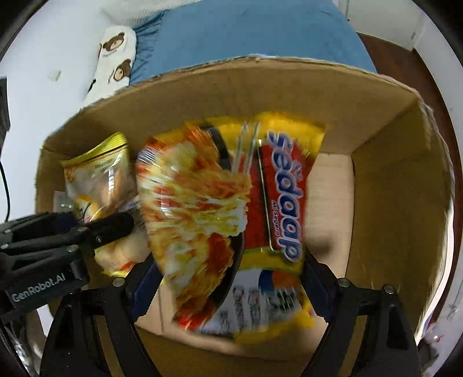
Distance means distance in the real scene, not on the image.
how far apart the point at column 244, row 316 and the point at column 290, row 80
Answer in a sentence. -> The distance from the point at column 244, row 316 to the point at column 290, row 80 is 10.8 cm.
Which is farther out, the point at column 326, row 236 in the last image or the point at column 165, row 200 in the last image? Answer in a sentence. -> Of the pair the point at column 326, row 236 in the last image and the point at column 165, row 200 in the last image, the one farther out is the point at column 326, row 236 in the last image.
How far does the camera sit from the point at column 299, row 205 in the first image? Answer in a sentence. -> From where the picture was taken, the point at column 299, row 205 in the first image is about 7.8 cm away.
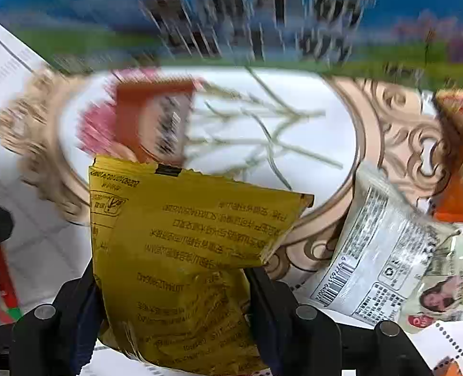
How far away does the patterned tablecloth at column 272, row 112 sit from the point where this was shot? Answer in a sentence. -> The distance from the camera to the patterned tablecloth at column 272, row 112 is 19.7 cm.
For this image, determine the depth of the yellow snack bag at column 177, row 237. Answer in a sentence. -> The distance between the lens and the yellow snack bag at column 177, row 237 is 9.1 cm.
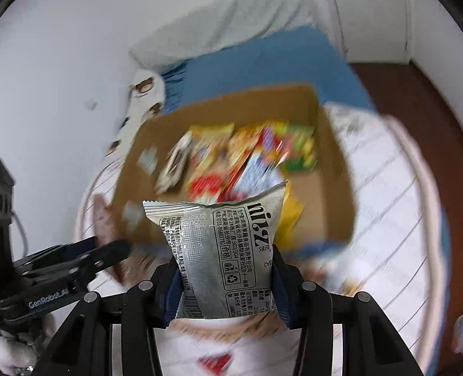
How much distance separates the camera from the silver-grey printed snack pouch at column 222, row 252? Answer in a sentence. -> The camera sees the silver-grey printed snack pouch at column 222, row 252 at a depth of 9.1 cm.
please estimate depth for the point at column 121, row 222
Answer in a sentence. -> The range from the camera to the point at column 121, row 222 is 27.6 cm.
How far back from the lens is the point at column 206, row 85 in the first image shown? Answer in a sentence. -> The point at column 206, row 85 in the first image shown lies at roughly 6.7 cm from the camera.
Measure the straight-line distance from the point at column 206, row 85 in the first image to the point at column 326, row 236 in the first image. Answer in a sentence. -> The point at column 206, row 85 in the first image and the point at column 326, row 236 in the first image are 13.6 cm apart.
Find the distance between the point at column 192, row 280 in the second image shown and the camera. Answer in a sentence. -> The range from the camera to the point at column 192, row 280 in the second image shown is 9.2 cm.
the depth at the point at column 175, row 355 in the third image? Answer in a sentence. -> Measured from the camera, the point at column 175, row 355 in the third image is 24.6 cm away.
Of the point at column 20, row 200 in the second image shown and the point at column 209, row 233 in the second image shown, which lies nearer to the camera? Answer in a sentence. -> Looking at the point at column 20, row 200 in the second image shown and the point at column 209, row 233 in the second image shown, what sits nearer the lens is the point at column 209, row 233 in the second image shown.
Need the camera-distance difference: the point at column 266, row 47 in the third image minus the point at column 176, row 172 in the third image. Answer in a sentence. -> The depth of the point at column 266, row 47 in the third image exceeds that of the point at column 176, row 172 in the third image by 67.1 cm.
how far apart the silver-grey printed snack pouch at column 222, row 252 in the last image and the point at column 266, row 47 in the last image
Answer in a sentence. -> Taking depth into account, the silver-grey printed snack pouch at column 222, row 252 in the last image and the point at column 266, row 47 in the last image are 136.5 cm apart.
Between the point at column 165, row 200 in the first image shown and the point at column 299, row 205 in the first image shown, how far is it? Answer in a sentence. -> A string stretched from the point at column 299, row 205 in the first image shown to the point at column 165, row 200 in the first image shown would measure 6.1 cm.
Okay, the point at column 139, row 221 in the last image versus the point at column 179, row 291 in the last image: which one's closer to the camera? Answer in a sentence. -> Of the point at column 179, row 291 in the last image and the point at column 139, row 221 in the last image, the one nearer the lens is the point at column 179, row 291 in the last image.
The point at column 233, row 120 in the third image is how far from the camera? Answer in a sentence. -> From where the picture was taken, the point at column 233, row 120 in the third image is about 34.2 cm away.
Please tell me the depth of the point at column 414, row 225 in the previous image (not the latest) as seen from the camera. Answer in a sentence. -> The photo places the point at column 414, row 225 in the previous image (not the latest) at a depth of 17.1 cm.
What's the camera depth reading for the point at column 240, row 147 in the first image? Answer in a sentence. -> In camera coordinates, the point at column 240, row 147 in the first image has a depth of 7.8 cm.
